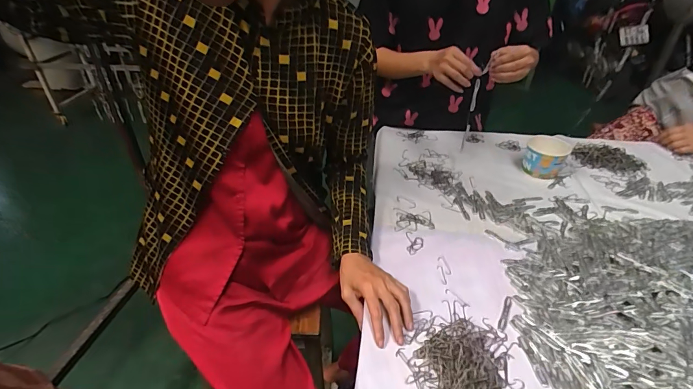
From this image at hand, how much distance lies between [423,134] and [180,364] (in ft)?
3.611

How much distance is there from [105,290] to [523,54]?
1.686m

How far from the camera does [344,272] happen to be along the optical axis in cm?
57.6

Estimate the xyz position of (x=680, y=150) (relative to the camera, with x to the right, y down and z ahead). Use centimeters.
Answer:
(86.8, -11.4, 96.2)

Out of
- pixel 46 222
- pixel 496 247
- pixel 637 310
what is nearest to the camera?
pixel 637 310

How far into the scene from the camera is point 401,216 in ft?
2.439

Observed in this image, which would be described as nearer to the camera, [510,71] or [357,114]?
[357,114]

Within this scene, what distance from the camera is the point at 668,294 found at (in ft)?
1.732

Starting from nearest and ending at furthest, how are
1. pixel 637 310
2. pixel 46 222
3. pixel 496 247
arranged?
pixel 637 310, pixel 496 247, pixel 46 222

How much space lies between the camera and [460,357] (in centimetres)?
48.0

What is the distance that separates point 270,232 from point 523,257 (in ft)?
1.456

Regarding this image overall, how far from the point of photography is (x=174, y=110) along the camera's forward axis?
1.777ft

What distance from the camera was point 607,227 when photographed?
0.705 m

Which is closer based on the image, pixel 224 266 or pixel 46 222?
pixel 224 266

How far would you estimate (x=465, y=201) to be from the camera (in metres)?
0.784

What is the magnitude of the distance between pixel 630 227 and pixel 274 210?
0.673 metres

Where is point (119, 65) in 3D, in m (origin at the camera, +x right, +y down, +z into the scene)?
(-0.630, -0.360, 1.029)

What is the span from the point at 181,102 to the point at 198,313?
1.098 feet

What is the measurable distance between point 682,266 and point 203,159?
0.761 metres

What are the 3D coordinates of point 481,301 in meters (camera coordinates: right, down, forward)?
(0.208, 0.166, 0.572)

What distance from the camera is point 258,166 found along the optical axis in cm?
60.4

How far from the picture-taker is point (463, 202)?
2.562ft

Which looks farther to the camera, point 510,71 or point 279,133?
point 510,71
